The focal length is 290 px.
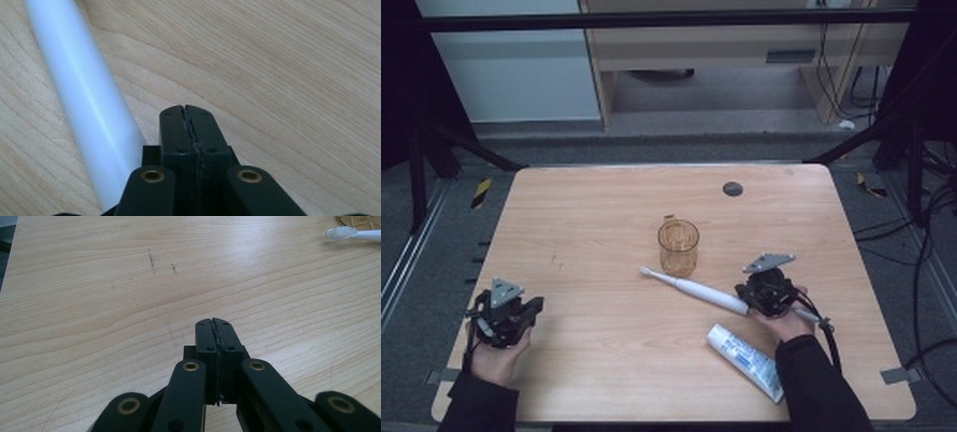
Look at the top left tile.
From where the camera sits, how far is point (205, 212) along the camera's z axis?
8.0cm

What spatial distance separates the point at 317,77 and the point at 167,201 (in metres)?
0.116

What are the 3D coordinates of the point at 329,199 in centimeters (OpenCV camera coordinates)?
(5.7, 3.8, 12.5)

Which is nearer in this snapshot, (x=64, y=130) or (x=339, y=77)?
(x=64, y=130)

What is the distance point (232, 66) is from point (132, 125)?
6.1 cm

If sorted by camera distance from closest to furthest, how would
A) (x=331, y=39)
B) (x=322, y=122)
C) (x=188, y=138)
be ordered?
(x=188, y=138) < (x=322, y=122) < (x=331, y=39)

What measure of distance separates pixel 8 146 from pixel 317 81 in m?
0.149

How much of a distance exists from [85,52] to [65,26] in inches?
0.69

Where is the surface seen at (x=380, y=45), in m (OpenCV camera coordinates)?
(0.099, -0.033, 0.163)

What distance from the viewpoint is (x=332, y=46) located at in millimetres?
159

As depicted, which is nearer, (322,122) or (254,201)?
(254,201)

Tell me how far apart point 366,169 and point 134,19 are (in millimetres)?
132

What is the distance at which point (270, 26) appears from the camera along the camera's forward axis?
0.530 ft

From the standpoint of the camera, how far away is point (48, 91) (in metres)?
0.131

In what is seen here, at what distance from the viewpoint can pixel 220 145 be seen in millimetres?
84

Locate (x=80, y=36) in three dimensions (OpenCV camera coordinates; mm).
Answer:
(-51, -33, 129)

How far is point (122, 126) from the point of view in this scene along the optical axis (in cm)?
11.4

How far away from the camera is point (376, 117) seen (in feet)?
0.473

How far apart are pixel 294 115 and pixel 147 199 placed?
3.83 inches

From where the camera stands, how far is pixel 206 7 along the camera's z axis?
0.534 feet

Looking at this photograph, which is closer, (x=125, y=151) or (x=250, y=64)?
(x=125, y=151)

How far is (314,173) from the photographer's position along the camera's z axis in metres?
0.129

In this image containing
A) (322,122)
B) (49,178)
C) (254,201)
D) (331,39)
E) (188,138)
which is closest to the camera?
(254,201)
